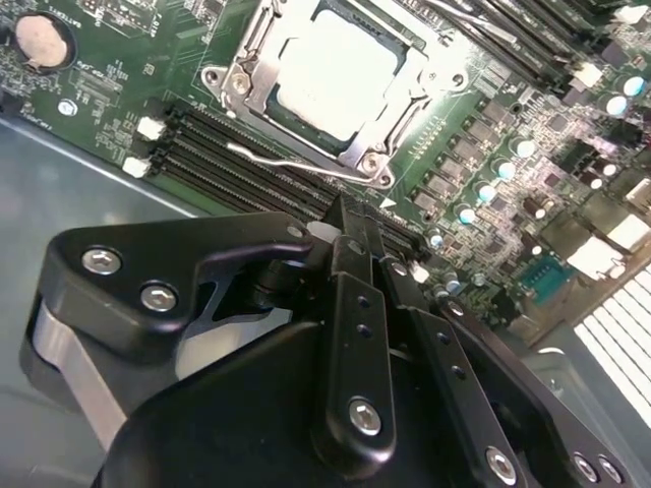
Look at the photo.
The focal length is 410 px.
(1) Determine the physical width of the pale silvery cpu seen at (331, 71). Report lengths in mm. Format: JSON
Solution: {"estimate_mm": 47}
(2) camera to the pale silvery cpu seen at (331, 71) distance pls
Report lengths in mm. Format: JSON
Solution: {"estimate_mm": 170}
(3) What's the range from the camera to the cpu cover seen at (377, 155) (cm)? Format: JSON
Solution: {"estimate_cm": 19.1}
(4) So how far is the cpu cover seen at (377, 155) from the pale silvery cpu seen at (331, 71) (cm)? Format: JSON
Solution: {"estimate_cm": 4.3}
